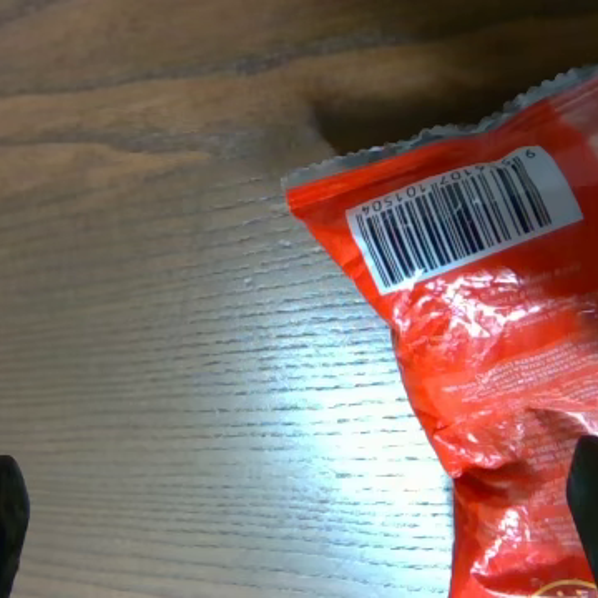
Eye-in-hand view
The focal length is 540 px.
1. Estimate the straight-line distance from the gripper tips to the barcode.
6.9 cm
